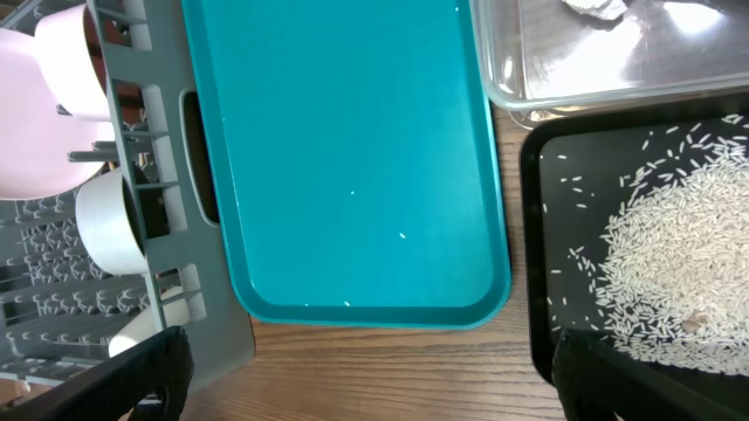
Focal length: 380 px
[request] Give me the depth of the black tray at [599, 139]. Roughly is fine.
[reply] Its depth is about 26 cm.
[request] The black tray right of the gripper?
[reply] yes
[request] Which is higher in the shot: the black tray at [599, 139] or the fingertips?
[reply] In the shot, the black tray at [599, 139] appears higher than the fingertips.
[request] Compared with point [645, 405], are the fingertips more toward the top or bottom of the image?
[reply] The fingertips are closer to the top edge than point [645, 405].
